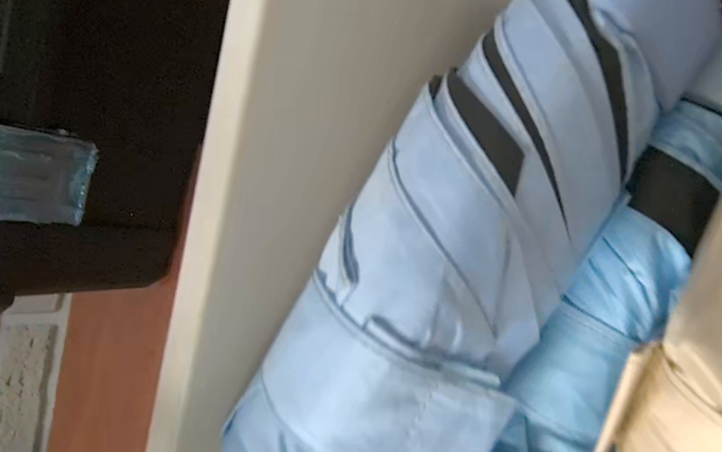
Question: What depth does the camera see pixel [180, 391] at? Roughly is fine.
Answer: 16 cm.

Question: what is distance between pixel [180, 391] and pixel [718, 115]
Roughly is fine.
Answer: 16 cm.

Question: Is pixel [472, 412] less than 22 cm away from where the picture was taken?
Answer: Yep.

